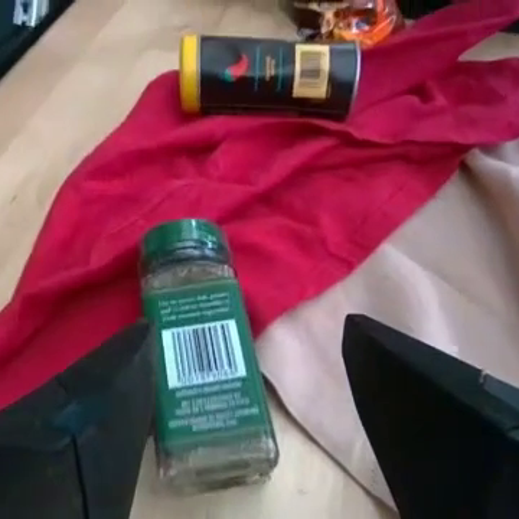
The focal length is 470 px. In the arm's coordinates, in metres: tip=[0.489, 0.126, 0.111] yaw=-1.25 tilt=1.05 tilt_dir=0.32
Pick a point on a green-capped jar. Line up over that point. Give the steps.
Green-capped jar: pixel (203, 358)
Going straight down, the gripper lands at: (239, 432)
Error right in the image ≈ -0.011 m
Error up in the image ≈ 0.026 m
Image right, in the arm's axes = (cos(yaw), sin(yaw)) = (cos(-1.25), sin(-1.25)) = (0.315, -0.949)
Image up, in the arm's axes = (-sin(yaw), cos(yaw)) = (0.949, 0.315)
Move = error right · image right + error up · image up = -0.011 · (0.315, -0.949) + 0.026 · (0.949, 0.315) = (0.021, 0.019) m
Target = tip + move = (0.489, 0.126) + (0.021, 0.019) = (0.510, 0.145) m
Distance to move = √(0.021² + 0.019²) = 0.028 m
Lined up before moving (within 0.02 m)? 0.028 ≥ 0.02, so no
